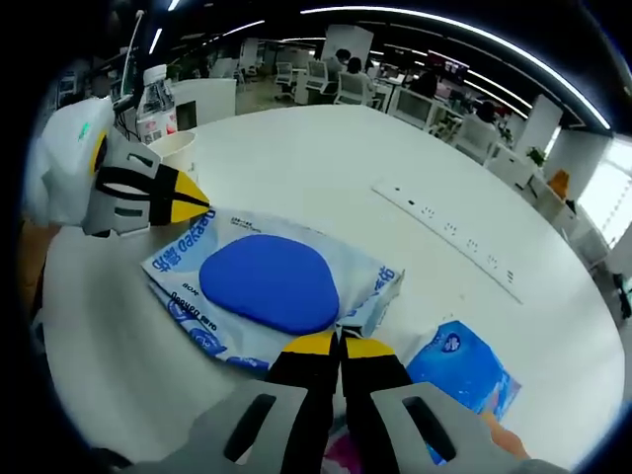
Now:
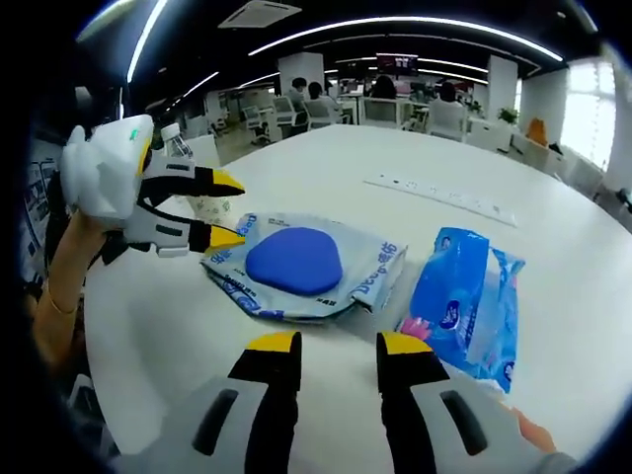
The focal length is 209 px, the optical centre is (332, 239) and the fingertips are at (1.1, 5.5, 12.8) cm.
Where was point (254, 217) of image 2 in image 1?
[212, 213]
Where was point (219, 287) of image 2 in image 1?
[164, 308]
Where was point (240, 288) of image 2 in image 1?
[194, 316]
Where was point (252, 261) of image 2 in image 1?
[208, 276]
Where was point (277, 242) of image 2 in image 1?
[244, 252]
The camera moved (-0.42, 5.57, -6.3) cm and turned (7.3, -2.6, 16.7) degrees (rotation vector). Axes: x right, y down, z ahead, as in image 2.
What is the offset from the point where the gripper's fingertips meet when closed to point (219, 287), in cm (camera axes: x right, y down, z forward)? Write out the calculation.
Match in image 1: (164, 308)
Lens distortion: too large to triangulate
Depth ≈ 20.7 cm
Right of the camera ≈ -12.8 cm
Down from the camera ≈ 5.4 cm
Offset = (right, down, depth) - fingertips = (-12.8, 5.4, 20.7) - (1.1, 5.5, 12.8) = (-13.9, -0.1, 7.9) cm
Between the fingers? no
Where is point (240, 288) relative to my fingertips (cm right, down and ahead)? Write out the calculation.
Match in image 1: (194, 316)
Lens distortion: too large to triangulate
Depth ≈ 19.0 cm
Right of the camera ≈ -9.2 cm
Down from the camera ≈ 4.9 cm
Offset = (right, down, depth) - fingertips = (-9.2, 4.9, 19.0) - (1.1, 5.5, 12.8) = (-10.3, -0.6, 6.2) cm
Between the fingers? no
